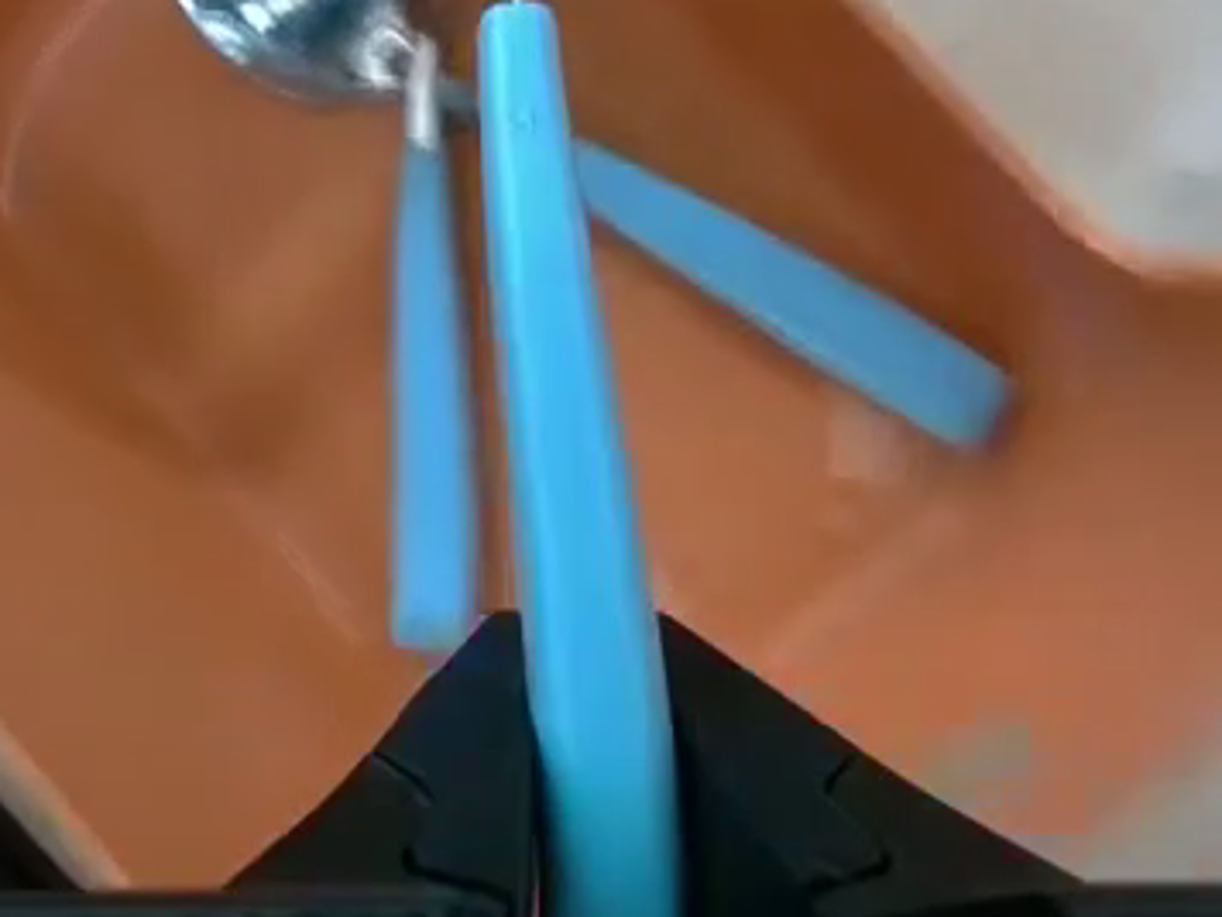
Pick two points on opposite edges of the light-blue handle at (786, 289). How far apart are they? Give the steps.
Actual span ≈ 1.4 cm
Opposite edges: (763, 331), (805, 256)
Apparent span = √((805 − 763)² + (331 − 256)²) = 86 px
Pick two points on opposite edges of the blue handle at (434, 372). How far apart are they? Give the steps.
Actual span ≈ 8.8 cm
Opposite edges: (434, 135), (434, 650)
Apparent span = 650 − 135 = 515 px
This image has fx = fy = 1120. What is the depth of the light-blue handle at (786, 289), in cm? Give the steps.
Distance from the camera = focal length × actual span ÷ apparent span = 1120 × 1.4 ÷ 86 = 18.2 cm
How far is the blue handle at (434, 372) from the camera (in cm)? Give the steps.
Distance from the camera = focal length × actual span ÷ apparent span = 1120 × 8.8 ÷ 515 = 19.1 cm
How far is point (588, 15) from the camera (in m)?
0.190
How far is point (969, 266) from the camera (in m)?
0.176
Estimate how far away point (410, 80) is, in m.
0.190
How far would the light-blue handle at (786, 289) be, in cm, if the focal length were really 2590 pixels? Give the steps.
Distance from the camera = focal length × actual span ÷ apparent span = 2590 × 1.4 ÷ 86 = 42.2 cm
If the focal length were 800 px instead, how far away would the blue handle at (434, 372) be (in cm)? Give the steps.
Distance from the camera = focal length × actual span ÷ apparent span = 800 × 8.8 ÷ 515 = 13.7 cm
